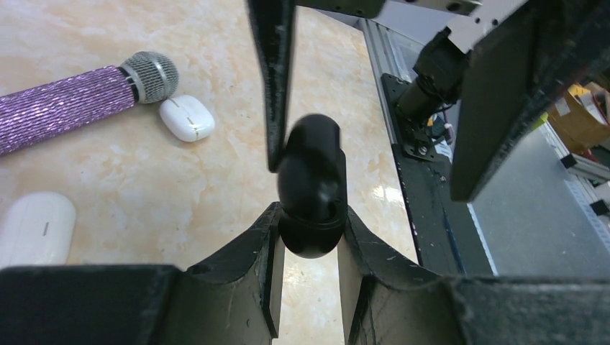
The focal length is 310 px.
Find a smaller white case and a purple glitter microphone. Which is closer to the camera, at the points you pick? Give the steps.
Smaller white case: pixel (187, 118), depth: about 31.1 cm
Purple glitter microphone: pixel (49, 109), depth: about 24.5 cm
Compare the depths: 24.5 < 31.1
Closer: purple glitter microphone
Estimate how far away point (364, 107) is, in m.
0.507
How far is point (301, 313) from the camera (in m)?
0.275
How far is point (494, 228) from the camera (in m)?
0.464
